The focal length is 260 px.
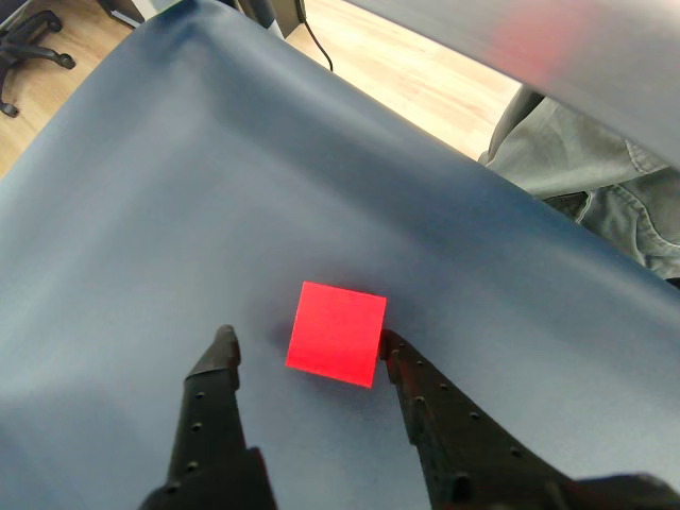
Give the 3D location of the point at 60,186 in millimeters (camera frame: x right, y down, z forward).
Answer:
(-177, -45, 168)

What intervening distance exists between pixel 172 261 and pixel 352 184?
4.55 inches

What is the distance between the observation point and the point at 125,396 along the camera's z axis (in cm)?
14.7

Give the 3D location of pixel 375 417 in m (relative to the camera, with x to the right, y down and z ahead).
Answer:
(0.022, 0.082, 0.133)

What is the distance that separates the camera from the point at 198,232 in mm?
156

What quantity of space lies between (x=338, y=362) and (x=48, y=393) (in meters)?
0.178

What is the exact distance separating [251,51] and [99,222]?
146 mm

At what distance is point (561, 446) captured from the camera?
12.3 centimetres

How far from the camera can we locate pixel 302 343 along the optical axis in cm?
11.5

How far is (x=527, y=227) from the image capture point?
0.455ft

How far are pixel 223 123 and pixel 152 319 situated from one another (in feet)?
0.414

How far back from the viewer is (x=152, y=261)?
15.6cm

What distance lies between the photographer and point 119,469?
0.141 metres

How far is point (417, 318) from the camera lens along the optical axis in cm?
13.8

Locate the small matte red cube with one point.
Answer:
(338, 333)
